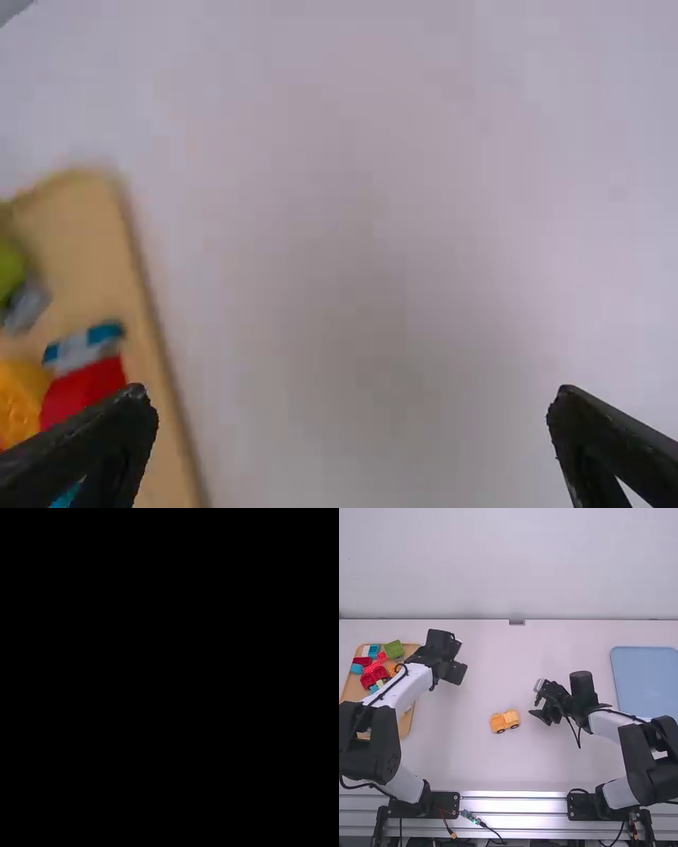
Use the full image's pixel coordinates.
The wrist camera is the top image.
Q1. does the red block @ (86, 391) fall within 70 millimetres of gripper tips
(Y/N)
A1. N.

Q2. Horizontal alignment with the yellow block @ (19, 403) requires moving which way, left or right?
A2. left

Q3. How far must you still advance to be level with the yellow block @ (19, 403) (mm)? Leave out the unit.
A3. 94

